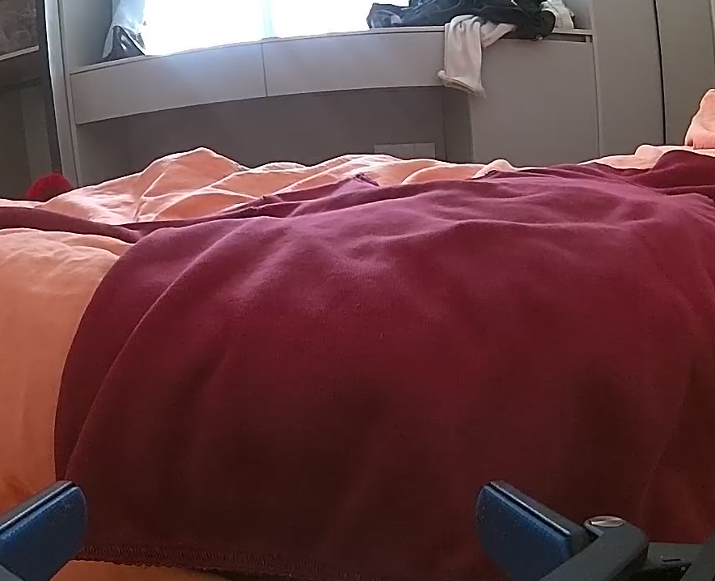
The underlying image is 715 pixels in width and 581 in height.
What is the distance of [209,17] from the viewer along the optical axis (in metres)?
2.460

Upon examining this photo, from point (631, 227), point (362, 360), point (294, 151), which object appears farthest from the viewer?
point (294, 151)

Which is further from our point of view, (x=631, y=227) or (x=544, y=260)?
(x=631, y=227)

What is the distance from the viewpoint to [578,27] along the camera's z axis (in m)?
2.003

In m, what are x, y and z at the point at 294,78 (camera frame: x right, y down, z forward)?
(-0.193, -0.708, 1.929)

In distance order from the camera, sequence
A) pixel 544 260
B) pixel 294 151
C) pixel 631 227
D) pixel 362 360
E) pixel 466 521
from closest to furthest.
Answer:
1. pixel 466 521
2. pixel 362 360
3. pixel 544 260
4. pixel 631 227
5. pixel 294 151

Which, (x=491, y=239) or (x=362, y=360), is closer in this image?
(x=362, y=360)

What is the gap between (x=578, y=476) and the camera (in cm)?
20.1

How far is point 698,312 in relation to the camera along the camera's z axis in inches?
9.55

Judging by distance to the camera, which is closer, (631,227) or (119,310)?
(119,310)

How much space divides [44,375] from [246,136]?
92.17 inches

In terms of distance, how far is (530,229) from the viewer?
0.897ft

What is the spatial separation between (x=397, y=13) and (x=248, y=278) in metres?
2.018

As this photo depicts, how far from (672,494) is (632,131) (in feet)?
6.844

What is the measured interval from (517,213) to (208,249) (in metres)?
0.158

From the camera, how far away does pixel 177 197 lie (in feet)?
2.526

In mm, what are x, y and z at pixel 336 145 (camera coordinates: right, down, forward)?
(-77, -607, 2494)

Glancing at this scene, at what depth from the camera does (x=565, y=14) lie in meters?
1.940

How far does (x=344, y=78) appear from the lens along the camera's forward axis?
1.935 meters

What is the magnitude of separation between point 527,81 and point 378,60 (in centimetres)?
50.5

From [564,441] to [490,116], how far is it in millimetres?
1901

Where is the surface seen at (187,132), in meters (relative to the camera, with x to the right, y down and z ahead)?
(-0.696, -0.673, 2.420)

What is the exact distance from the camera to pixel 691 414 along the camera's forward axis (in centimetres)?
22.0
